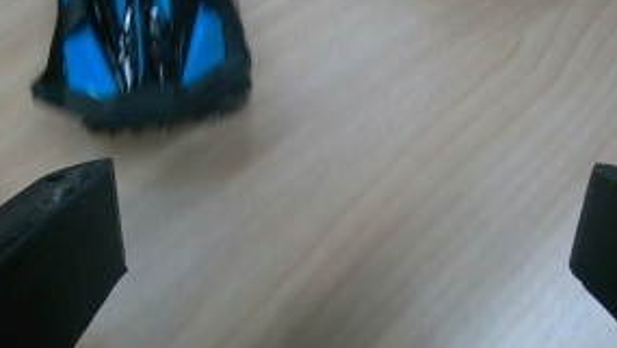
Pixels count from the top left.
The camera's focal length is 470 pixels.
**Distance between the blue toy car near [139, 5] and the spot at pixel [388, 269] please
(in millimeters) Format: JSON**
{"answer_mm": 124}

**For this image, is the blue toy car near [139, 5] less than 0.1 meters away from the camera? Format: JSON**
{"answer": false}

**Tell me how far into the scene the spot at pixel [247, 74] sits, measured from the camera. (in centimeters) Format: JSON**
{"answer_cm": 15.7}

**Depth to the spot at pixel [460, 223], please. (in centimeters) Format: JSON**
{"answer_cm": 16.1}

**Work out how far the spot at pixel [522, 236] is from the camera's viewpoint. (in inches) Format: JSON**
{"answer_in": 6.3}

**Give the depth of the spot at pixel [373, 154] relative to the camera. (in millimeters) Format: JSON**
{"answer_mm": 170}

